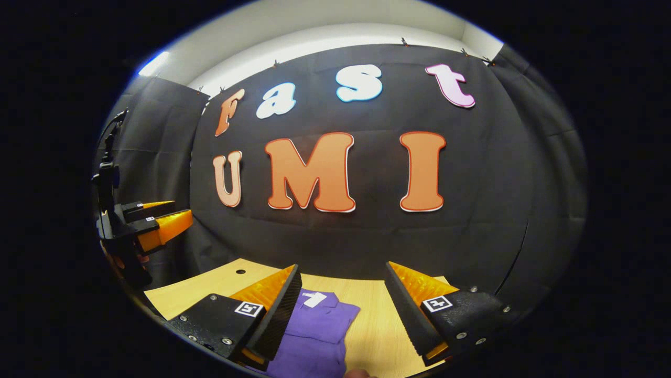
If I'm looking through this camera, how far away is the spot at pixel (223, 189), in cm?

73.1 cm

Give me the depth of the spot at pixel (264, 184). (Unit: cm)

65.6 cm

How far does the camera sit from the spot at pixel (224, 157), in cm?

71.1 cm

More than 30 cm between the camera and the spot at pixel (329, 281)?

yes

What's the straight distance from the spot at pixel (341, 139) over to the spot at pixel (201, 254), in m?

1.124 m

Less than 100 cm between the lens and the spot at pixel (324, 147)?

yes

